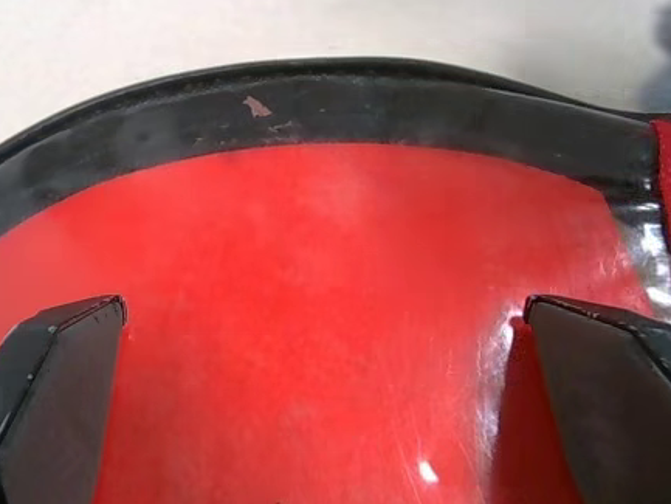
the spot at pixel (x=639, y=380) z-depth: 8 centimetres
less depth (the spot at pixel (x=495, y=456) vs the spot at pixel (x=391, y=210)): the spot at pixel (x=495, y=456)
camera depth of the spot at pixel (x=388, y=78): 14 centimetres
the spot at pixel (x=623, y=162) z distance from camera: 13 centimetres
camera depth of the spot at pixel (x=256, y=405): 10 centimetres
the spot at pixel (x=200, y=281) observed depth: 12 centimetres
